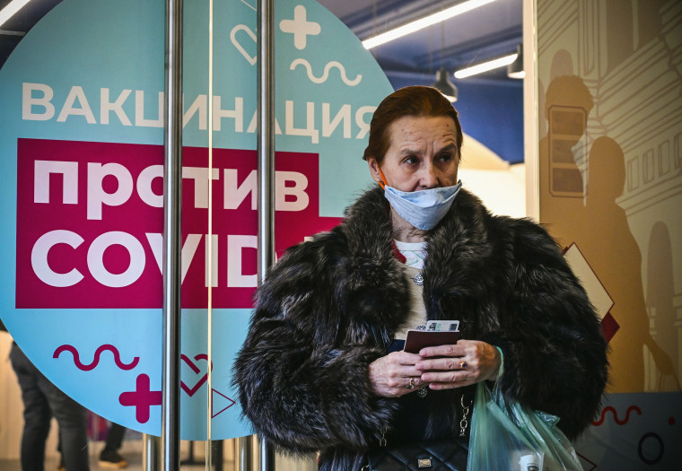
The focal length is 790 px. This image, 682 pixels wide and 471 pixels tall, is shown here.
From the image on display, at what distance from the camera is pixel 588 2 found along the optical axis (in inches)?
164

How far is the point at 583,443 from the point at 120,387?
2.30 metres

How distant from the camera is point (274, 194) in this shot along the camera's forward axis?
3.53 meters

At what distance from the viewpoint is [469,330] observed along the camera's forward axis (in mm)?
2123

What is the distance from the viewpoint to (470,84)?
3.90m

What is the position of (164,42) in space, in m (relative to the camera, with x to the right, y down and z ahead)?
(-0.77, -0.85, 3.45)

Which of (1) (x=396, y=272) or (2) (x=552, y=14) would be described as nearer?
(1) (x=396, y=272)

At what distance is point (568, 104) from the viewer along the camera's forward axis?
4062mm

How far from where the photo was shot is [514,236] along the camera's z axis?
227 centimetres

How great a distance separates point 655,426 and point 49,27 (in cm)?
352

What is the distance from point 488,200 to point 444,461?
6.92 ft

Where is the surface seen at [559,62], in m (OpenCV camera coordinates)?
(1.13, -0.89, 4.06)

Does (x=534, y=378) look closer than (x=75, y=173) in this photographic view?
Yes

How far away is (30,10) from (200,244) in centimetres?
121

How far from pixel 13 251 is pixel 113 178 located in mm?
501

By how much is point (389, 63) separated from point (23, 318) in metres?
1.99

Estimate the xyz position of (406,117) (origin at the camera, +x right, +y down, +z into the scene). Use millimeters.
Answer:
(192, -349, 2318)

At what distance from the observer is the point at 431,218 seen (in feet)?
7.34

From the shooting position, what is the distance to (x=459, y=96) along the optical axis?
3893 millimetres

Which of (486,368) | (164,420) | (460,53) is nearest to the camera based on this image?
(486,368)

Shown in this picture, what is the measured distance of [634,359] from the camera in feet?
13.4

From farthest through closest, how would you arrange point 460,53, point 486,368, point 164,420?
point 460,53 → point 164,420 → point 486,368
